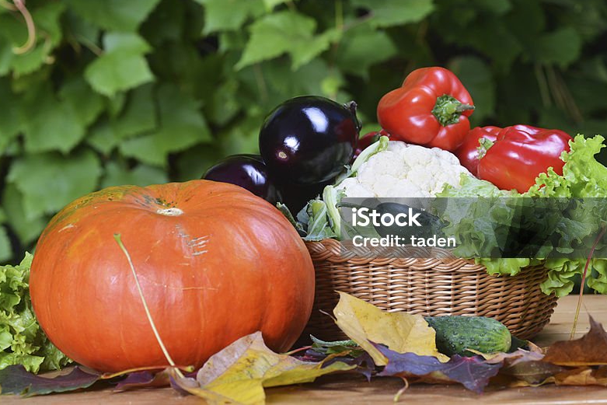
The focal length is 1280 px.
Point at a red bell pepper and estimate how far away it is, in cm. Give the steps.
Location: (427, 109)
Edges: (376, 111), (474, 107)
Apparent size = sqrt((474 - 376)^2 + (111 - 107)^2) = 98 px
Real size ≈ 10.6 cm
Distance = focal length * real size / apparent size = 1280 * 10.6 / 98 = 138.4 cm
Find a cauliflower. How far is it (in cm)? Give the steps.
Location: (402, 172)
Edges: (336, 186), (466, 169)
Apparent size = sqrt((466 - 336)^2 + (186 - 169)^2) = 131 px
Real size ≈ 13.0 cm
Distance = focal length * real size / apparent size = 1280 * 13.0 / 131 = 127.0 cm
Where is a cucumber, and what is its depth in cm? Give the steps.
Location: (469, 335)
Edges: (426, 321), (511, 339)
Apparent size = sqrt((511 - 426)^2 + (339 - 321)^2) = 87 px
Real size ≈ 7.6 cm
Distance = focal length * real size / apparent size = 1280 * 7.6 / 87 = 111.8 cm
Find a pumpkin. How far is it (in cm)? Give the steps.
Location: (176, 273)
Edges: (29, 282), (310, 266)
Apparent size = sqrt((310 - 29)^2 + (282 - 266)^2) = 281 px
Real size ≈ 24.8 cm
Distance = focal length * real size / apparent size = 1280 * 24.8 / 281 = 113.0 cm
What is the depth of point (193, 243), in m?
1.121
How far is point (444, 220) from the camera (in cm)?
118.9
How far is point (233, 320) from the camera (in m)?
1.120
